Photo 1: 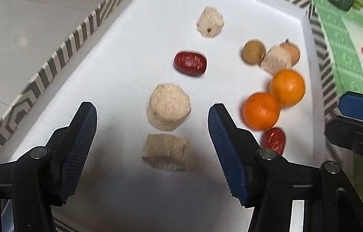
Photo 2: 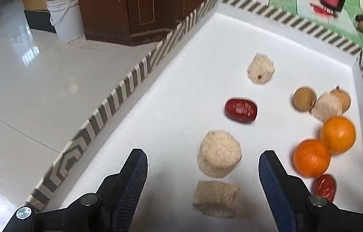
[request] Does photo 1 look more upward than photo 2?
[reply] No
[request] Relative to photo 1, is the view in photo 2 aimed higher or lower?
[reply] Higher
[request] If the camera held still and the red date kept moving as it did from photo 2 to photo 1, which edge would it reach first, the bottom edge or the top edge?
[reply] The top edge
